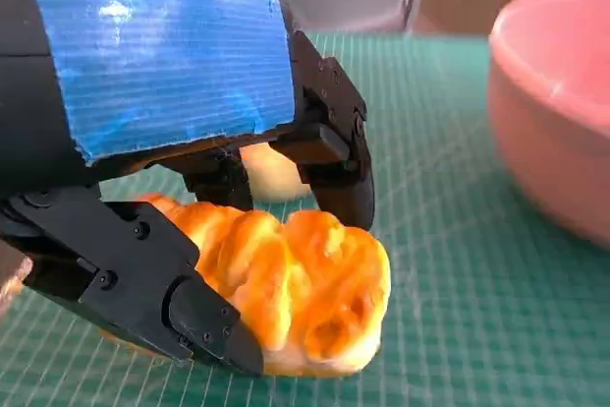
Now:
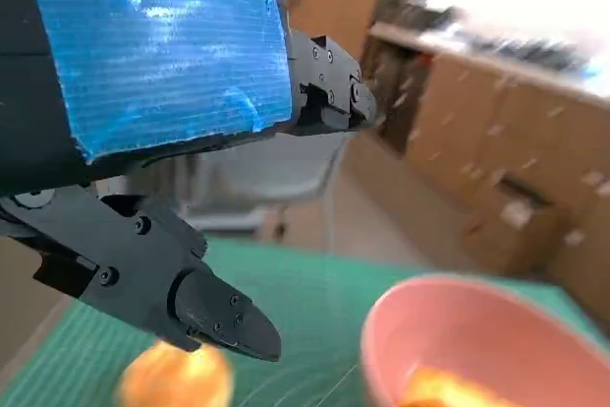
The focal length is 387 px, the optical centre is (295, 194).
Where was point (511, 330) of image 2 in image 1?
out of view
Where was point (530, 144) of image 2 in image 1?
out of view
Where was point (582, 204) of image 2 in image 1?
out of view
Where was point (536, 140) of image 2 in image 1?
out of view
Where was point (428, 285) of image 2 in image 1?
out of view
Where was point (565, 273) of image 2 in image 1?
out of view
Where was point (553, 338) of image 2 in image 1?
out of view
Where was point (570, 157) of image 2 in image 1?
out of view
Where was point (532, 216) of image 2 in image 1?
out of view
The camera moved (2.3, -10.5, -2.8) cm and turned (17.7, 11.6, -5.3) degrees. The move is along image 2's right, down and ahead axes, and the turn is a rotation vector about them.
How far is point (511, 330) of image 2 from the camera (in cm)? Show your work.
Same point in image 1: out of view, so can't triangulate
Depth ≈ 32.6 cm
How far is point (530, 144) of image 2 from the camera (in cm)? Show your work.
Same point in image 1: out of view, so can't triangulate
Depth ≈ 175.0 cm
